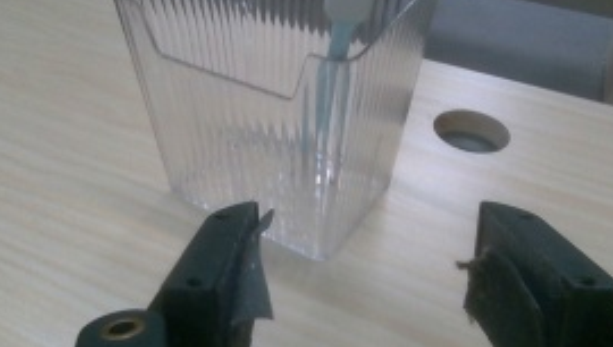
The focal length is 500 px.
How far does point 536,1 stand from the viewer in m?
1.355

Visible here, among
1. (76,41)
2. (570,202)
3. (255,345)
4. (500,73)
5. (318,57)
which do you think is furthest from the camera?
(500,73)

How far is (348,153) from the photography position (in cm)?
19.1

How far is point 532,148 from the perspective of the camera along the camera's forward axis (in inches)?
12.11

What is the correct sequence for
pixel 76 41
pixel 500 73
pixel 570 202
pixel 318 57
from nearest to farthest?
pixel 318 57 → pixel 570 202 → pixel 76 41 → pixel 500 73

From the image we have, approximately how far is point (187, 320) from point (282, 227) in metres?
0.160

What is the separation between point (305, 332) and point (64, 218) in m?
0.137

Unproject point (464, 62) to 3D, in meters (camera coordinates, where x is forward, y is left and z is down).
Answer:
(1.823, -0.581, -0.407)

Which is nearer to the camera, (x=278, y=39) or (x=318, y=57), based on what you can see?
(x=318, y=57)

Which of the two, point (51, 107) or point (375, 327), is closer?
point (375, 327)

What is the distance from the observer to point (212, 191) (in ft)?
0.798

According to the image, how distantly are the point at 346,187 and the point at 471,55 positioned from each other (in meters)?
1.828

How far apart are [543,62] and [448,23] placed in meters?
0.428

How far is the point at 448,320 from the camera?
0.209 m

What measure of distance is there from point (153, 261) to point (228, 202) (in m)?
0.044

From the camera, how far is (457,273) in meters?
0.229

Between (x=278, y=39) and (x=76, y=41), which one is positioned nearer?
(x=278, y=39)

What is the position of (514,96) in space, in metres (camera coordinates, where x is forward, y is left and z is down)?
(0.355, -0.150, -0.056)

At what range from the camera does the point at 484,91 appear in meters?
0.359

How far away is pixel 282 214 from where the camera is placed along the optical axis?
22.4 centimetres

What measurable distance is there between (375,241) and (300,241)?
40 mm

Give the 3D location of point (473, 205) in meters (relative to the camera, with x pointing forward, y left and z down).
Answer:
(0.265, -0.091, 0.017)

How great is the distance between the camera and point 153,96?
0.222 metres
